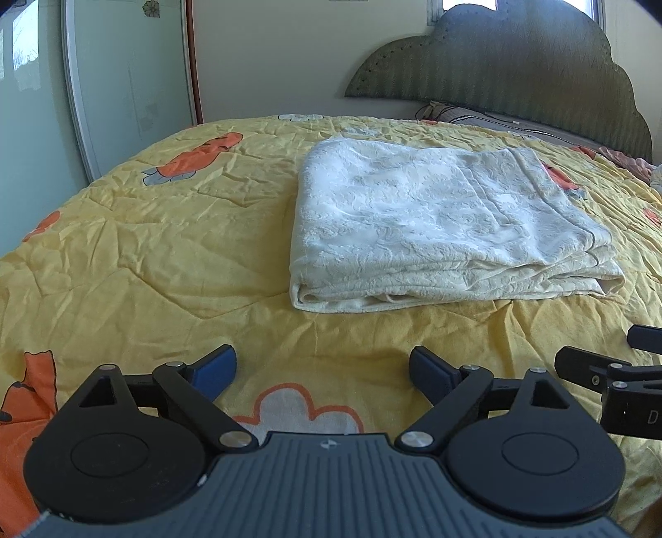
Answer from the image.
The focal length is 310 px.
Question: Of the green padded headboard at (517, 75) and the yellow bedspread at (166, 232), which lies nearer to the camera?
Answer: The yellow bedspread

Question: Find the depth of the spot at (337, 22).
Answer: Approximately 1011 millimeters

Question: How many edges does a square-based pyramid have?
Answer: Eight edges

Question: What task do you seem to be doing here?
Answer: I seem to be folding or handling a piece of white fabric.

Question: Report the depth value at the spot at (476, 116).
Answer: Approximately 950 millimeters

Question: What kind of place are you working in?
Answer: I'm in a bedroom, working over a bed.

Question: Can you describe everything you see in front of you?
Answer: A folded white cloth, perhaps a blanket, lies on a yellow bedspread printed with orange and white shapes. Behind it is a dark headboard with a scalloped top, below a window, and there are pale glossy panels on the left. Black gripper parts with dark blue tips show along the bottom of the view.

Question: Along the viewing direction, how far away is the spot at (412, 54)?
Answer: Approximately 1056 millimeters

